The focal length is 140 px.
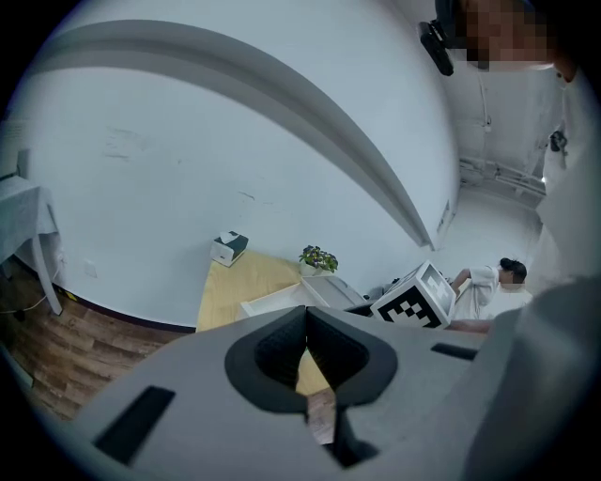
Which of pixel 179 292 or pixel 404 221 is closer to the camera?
pixel 179 292

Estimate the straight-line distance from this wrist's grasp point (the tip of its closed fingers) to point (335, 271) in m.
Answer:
1.018

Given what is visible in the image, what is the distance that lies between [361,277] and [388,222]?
1.946 feet

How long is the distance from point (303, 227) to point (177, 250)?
641mm

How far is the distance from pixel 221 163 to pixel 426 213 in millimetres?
1865

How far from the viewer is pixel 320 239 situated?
34.39 inches

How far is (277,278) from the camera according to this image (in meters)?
0.560

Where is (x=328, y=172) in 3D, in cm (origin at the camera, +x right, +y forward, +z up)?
(14.1, 71.2, 35.4)

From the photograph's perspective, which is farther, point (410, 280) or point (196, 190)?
point (196, 190)

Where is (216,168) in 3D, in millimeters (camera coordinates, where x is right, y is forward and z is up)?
(-342, 486, 281)

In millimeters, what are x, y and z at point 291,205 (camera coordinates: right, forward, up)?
(-51, 698, 167)

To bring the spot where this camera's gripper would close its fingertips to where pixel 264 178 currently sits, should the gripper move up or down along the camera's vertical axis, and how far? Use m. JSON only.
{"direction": "up", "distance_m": 0.321}

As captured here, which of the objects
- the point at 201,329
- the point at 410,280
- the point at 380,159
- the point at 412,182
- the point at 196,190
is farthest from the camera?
the point at 412,182

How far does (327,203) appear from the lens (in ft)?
2.592

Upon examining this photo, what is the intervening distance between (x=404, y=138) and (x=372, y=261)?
3.517ft

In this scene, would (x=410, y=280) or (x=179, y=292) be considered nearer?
(x=410, y=280)

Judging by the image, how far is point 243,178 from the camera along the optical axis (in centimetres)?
55.2

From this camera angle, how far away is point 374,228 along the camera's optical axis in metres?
1.100

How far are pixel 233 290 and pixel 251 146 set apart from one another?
1.811ft

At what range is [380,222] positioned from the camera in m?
1.109

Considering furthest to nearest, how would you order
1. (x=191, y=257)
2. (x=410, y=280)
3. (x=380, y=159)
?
(x=380, y=159) → (x=191, y=257) → (x=410, y=280)

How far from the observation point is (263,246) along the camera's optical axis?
0.718 meters

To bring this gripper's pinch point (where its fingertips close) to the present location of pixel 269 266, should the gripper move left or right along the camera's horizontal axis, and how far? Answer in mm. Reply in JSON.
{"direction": "left", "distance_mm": 151}

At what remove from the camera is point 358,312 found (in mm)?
251

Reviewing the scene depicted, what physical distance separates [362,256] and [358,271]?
0.501ft

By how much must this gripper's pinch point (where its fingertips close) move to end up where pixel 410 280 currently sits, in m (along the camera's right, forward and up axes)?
(0.103, 0.010, 0.011)

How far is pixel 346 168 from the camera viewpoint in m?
0.749
